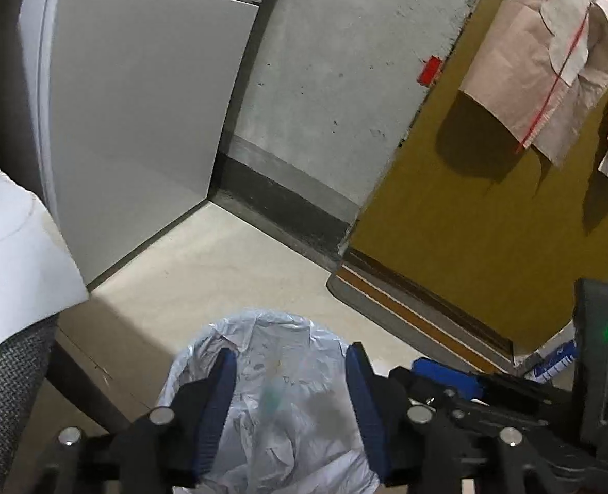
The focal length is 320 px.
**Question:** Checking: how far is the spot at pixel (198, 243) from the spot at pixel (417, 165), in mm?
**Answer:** ~584 millimetres

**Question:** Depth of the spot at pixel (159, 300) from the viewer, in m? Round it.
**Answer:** ~0.65 metres

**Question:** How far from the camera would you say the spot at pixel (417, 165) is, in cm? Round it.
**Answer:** ~69 centimetres

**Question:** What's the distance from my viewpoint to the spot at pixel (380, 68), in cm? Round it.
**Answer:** ~66 centimetres

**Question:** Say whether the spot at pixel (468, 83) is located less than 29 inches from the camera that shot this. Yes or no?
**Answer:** yes

